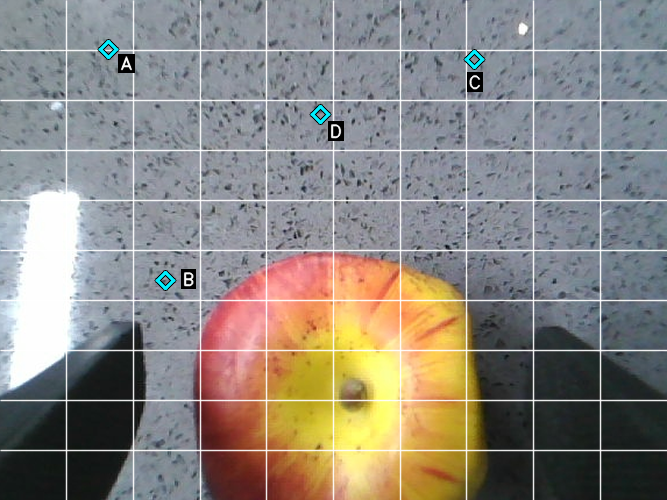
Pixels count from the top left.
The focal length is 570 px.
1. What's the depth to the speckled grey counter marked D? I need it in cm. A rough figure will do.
20 centimetres
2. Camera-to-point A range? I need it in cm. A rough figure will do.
21 centimetres
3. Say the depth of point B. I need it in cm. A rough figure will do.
19 centimetres
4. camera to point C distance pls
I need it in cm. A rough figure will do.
20 centimetres
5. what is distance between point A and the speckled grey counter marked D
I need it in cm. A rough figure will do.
8 centimetres
